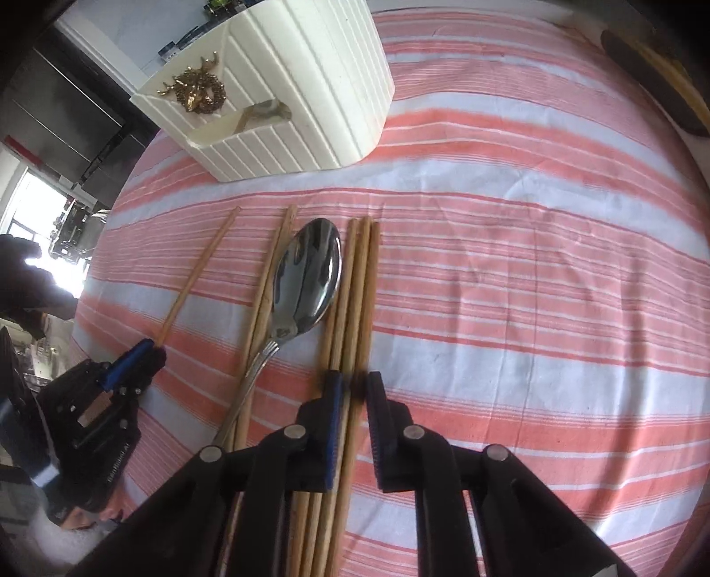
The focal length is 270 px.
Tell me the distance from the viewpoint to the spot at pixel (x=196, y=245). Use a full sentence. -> Measured from the camera, the spot at pixel (x=196, y=245) is 19.5 centimeters away.
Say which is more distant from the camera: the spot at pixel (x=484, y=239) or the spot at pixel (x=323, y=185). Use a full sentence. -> Of the spot at pixel (x=484, y=239) and the spot at pixel (x=323, y=185), the camera is farther from the spot at pixel (x=323, y=185).
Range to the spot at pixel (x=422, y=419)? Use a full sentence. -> The spot at pixel (x=422, y=419) has a depth from the camera of 11.4 centimeters.
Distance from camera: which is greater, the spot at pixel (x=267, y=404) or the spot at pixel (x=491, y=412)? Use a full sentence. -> Comparing how far the spot at pixel (x=267, y=404) and the spot at pixel (x=491, y=412) are from the camera, the farther is the spot at pixel (x=267, y=404).
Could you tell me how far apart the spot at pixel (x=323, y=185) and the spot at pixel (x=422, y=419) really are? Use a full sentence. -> The spot at pixel (x=323, y=185) and the spot at pixel (x=422, y=419) are 15.0 centimeters apart.
